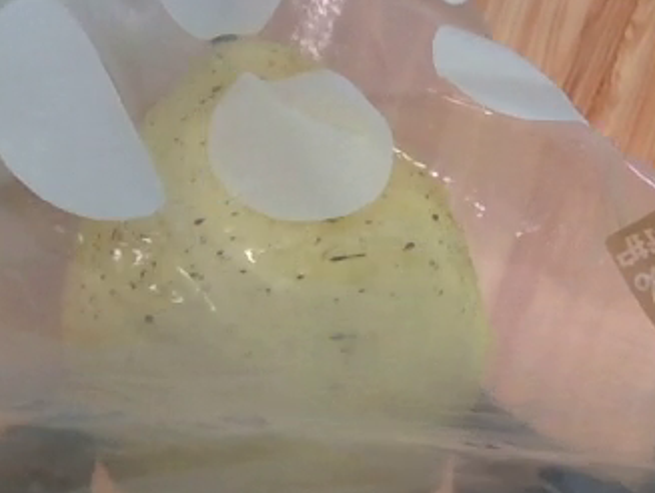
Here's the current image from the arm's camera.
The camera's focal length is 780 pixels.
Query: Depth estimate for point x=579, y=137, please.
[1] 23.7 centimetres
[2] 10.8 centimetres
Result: [1] 23.7 centimetres
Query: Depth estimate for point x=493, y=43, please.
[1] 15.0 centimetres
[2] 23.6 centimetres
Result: [2] 23.6 centimetres
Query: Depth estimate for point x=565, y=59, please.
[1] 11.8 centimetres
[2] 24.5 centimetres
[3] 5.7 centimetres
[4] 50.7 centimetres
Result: [2] 24.5 centimetres
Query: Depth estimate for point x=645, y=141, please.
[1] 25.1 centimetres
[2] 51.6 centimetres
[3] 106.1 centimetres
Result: [1] 25.1 centimetres
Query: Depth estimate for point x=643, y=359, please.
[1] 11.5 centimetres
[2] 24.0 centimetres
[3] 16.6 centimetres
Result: [2] 24.0 centimetres
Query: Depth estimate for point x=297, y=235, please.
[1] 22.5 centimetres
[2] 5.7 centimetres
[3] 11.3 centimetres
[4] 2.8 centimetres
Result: [3] 11.3 centimetres
